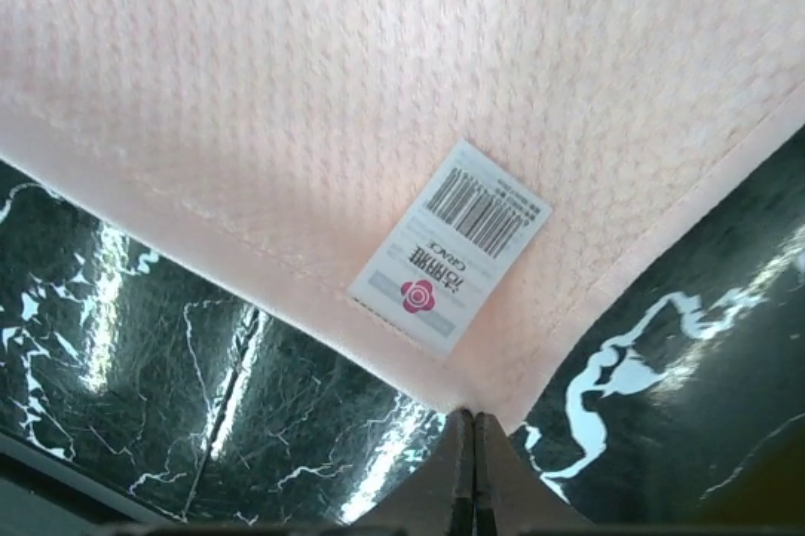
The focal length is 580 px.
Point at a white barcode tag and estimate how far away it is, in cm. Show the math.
Pixel: (453, 245)
Endpoints: (395, 324), (507, 174)
Size in the image = √((507 - 395)² + (324 - 174)²) = 187 px
Actual size ≈ 5.0 cm
Depth = focal length · actual size / size in the image = 580 · 5.0 / 187 = 15.5 cm
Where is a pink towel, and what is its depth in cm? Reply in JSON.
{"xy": [256, 128], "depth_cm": 15.6}
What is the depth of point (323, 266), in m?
0.167
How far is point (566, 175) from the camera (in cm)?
15.3
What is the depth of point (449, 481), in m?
0.097
